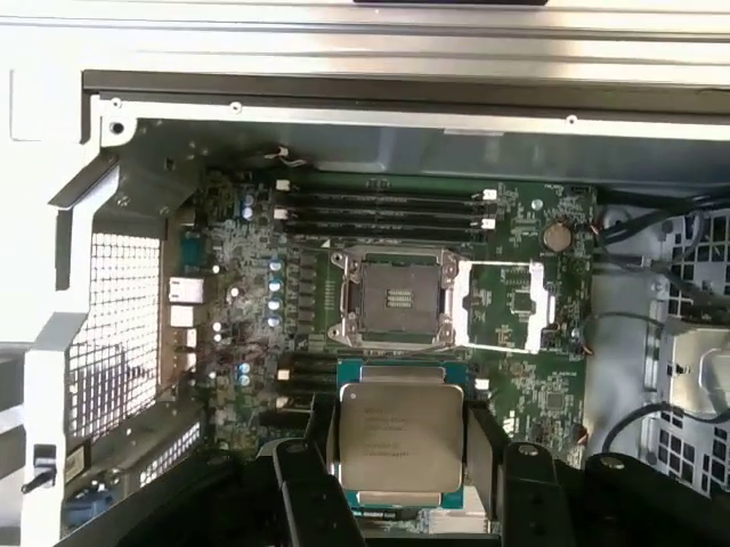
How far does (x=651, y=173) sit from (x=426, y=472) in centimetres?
26.3

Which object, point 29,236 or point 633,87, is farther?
point 29,236

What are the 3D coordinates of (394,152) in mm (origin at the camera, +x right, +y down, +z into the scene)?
(17, -77, 274)

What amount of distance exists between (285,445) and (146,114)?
0.149 metres

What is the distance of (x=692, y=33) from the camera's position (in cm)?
18.2

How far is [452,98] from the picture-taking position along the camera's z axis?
0.602 ft

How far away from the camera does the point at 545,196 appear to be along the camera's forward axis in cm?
33.4

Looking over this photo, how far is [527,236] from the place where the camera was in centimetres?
33.5

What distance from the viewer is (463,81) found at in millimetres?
184

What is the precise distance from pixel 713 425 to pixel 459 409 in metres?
0.240

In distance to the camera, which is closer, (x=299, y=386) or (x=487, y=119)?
(x=487, y=119)

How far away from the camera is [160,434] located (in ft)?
0.921

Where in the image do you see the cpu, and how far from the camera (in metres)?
(402, 435), 0.155 metres

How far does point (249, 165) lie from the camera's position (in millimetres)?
324

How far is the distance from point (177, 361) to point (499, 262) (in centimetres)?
24.6

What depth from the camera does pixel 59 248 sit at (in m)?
0.203

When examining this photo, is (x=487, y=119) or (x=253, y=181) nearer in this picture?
(x=487, y=119)

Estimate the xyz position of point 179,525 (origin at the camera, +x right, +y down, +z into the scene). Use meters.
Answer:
(-0.037, 0.049, 0.088)

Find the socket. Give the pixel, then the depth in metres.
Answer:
[394, 299], 0.335 metres
